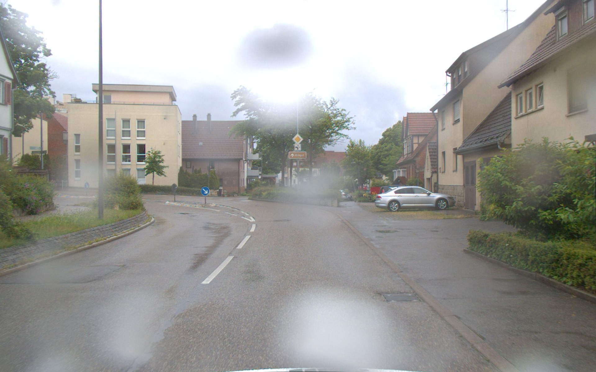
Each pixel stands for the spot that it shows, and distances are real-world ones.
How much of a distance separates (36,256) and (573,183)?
9826mm

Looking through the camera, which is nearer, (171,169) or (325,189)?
(325,189)

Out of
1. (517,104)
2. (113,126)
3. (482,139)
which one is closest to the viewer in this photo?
(517,104)

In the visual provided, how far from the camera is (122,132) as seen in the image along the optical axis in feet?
190

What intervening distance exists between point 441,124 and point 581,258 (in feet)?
101

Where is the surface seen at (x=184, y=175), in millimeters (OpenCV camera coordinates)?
(-14068, -890, 59594)

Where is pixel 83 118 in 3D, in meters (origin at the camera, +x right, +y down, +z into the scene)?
(-24.98, -6.96, 57.09)

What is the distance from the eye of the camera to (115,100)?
193 feet

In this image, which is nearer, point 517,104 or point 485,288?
point 485,288

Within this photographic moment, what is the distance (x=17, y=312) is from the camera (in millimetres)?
6128

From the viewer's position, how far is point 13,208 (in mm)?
10430

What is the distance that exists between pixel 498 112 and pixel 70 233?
22.7 m

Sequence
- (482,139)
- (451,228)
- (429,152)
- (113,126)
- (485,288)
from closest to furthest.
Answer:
(485,288)
(451,228)
(482,139)
(429,152)
(113,126)

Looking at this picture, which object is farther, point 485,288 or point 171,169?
point 171,169

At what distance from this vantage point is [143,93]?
59.3 meters

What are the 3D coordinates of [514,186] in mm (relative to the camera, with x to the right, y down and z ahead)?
(4140, 70, 9826)

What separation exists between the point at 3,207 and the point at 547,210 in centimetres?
1069

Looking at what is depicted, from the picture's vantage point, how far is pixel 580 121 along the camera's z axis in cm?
1501

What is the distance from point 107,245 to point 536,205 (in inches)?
407

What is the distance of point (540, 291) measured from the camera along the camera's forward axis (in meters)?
7.06

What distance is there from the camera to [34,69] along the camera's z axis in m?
30.8

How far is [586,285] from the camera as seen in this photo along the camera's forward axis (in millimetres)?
6735

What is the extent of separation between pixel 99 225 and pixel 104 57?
18.3ft
